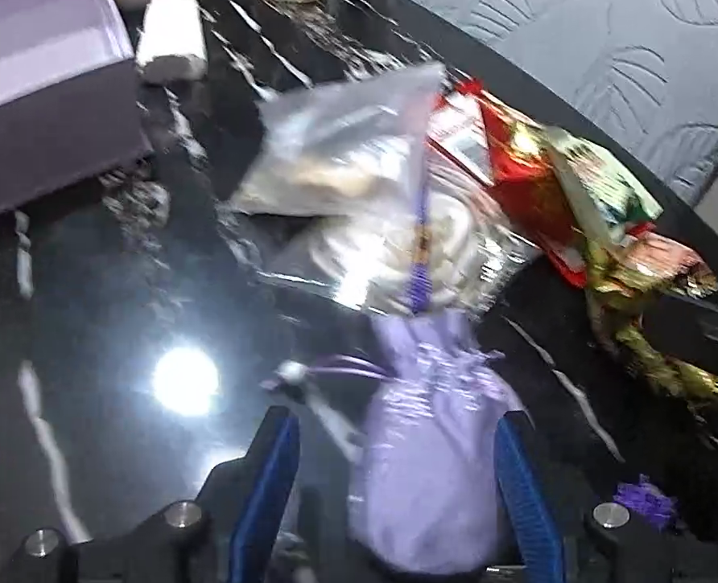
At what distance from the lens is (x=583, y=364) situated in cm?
18.2

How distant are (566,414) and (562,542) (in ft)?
0.361

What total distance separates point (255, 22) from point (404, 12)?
136 millimetres

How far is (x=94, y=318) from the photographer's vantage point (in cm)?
17.3

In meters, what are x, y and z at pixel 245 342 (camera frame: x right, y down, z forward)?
(-0.041, 0.018, 0.174)

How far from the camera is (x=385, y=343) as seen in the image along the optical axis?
0.142m

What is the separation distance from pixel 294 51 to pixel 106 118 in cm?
16.2

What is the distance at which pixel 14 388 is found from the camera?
0.490 ft

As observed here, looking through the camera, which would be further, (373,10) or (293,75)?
(373,10)

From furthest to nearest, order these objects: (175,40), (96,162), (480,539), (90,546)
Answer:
1. (175,40)
2. (96,162)
3. (480,539)
4. (90,546)

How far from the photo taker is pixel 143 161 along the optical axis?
0.231m

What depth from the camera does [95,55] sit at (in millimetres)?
296

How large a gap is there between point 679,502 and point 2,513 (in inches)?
9.55

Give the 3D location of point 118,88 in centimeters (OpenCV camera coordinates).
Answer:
(-11.4, -9.5, 19.8)

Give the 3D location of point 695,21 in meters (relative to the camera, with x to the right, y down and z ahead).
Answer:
(0.247, -0.204, 0.264)

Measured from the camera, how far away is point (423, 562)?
0.354 feet

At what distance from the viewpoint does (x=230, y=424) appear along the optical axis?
15.4 cm

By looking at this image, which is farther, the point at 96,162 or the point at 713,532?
the point at 96,162

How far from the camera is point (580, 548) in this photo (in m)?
0.066

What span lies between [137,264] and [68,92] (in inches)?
3.51

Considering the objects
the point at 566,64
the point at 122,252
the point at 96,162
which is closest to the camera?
the point at 122,252
